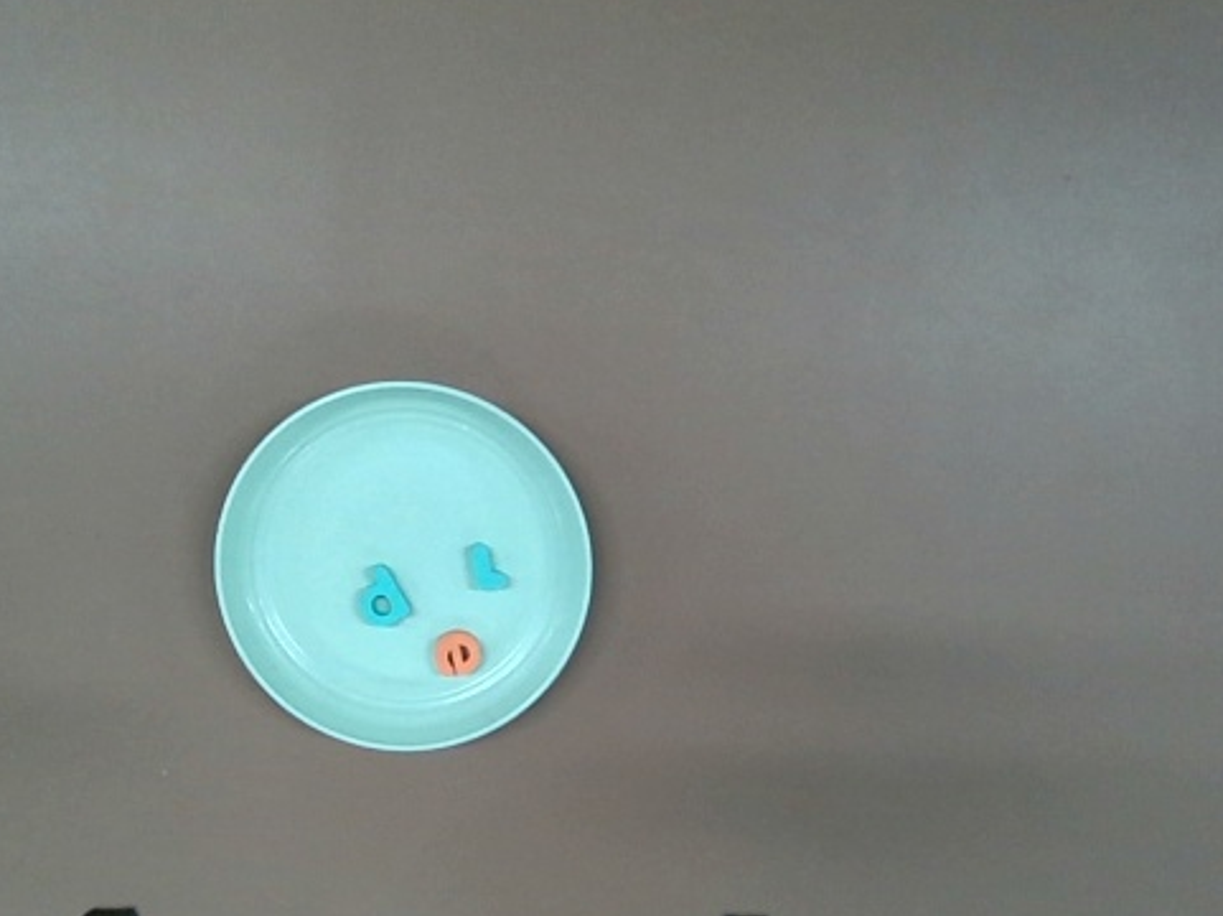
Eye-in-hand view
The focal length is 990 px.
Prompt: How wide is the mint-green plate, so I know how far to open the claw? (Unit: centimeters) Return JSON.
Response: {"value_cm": 19.8}

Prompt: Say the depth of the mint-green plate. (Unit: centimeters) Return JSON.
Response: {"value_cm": 52.8}

